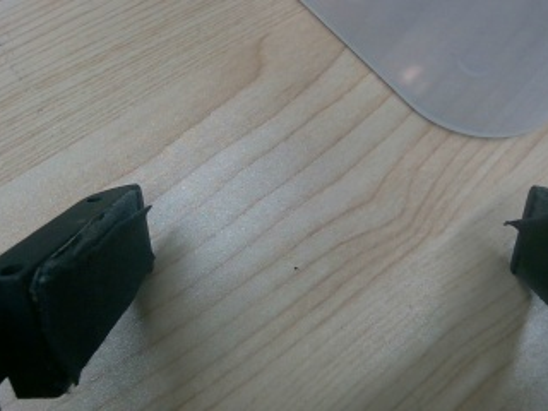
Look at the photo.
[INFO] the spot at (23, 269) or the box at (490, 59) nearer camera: The spot at (23, 269).
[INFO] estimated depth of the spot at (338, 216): 9.9 centimeters.
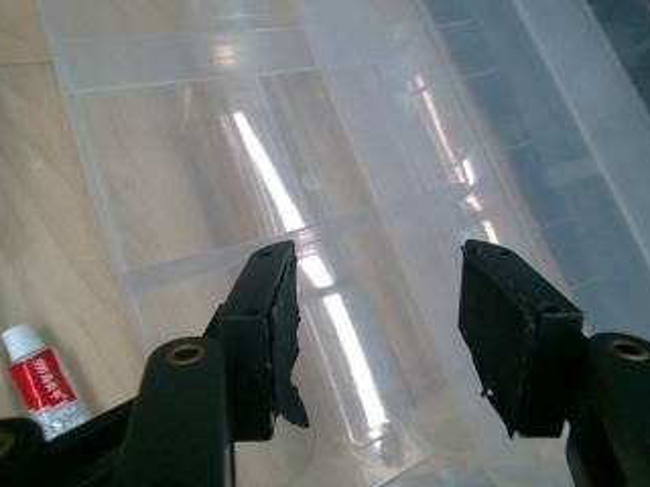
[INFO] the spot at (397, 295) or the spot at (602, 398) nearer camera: The spot at (602, 398).
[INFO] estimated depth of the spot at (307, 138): 33.2 centimeters.
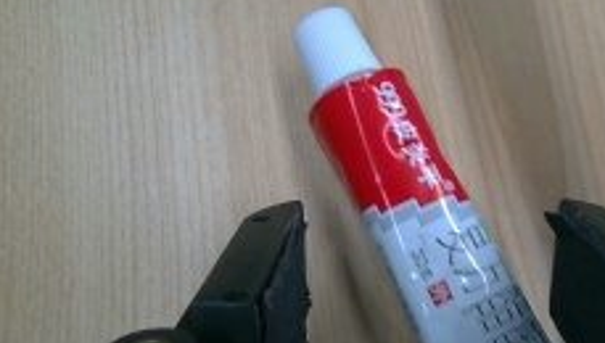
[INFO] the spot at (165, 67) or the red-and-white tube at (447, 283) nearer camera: The red-and-white tube at (447, 283).
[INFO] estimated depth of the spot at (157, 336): 6.9 centimeters.
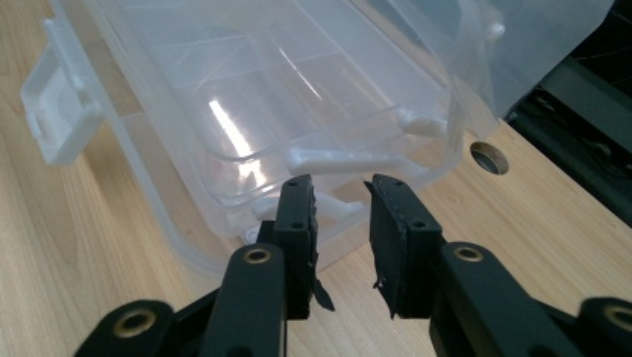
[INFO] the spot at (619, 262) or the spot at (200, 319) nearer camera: The spot at (200, 319).
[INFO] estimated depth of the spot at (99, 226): 22.3 centimeters.
